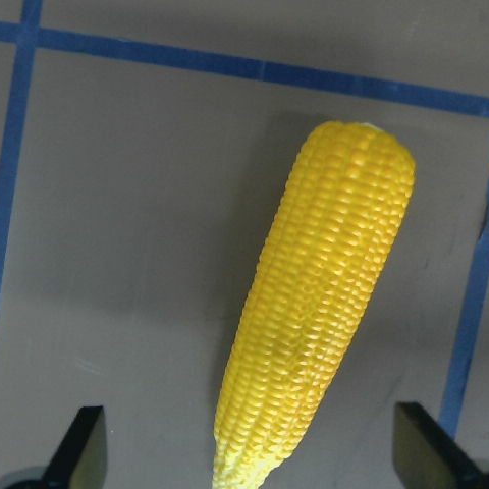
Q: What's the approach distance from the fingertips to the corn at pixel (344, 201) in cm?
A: 3.1 centimetres.
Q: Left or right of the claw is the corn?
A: Right.
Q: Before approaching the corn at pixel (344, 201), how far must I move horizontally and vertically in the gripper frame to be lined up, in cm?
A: Right: 4.1 centimetres, then up: 7.2 centimetres.
